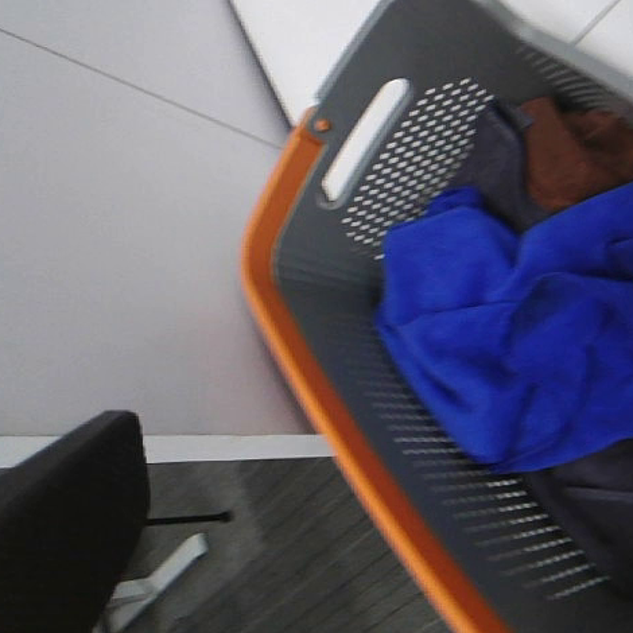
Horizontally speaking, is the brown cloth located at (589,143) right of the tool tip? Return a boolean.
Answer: true
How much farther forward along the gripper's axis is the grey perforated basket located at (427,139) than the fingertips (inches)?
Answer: 17.2 in
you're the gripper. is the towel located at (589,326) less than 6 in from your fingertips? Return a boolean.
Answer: false
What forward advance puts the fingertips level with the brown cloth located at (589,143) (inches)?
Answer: 15.2 in
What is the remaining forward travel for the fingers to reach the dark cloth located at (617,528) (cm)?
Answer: 22.3 cm
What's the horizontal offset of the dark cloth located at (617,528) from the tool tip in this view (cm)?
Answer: right 12.9 cm
